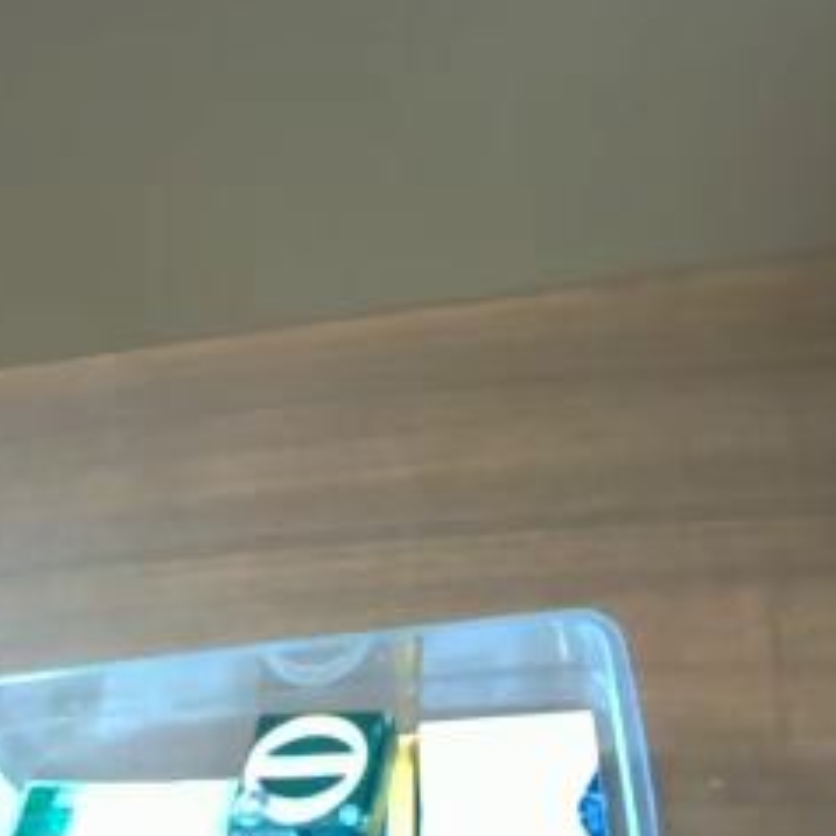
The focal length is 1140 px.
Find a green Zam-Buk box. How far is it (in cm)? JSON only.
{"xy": [316, 771], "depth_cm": 49.5}
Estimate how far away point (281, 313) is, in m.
0.869
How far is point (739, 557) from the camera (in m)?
0.606
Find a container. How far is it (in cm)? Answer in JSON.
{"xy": [138, 718], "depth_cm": 53.9}
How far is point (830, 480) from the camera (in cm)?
63.1
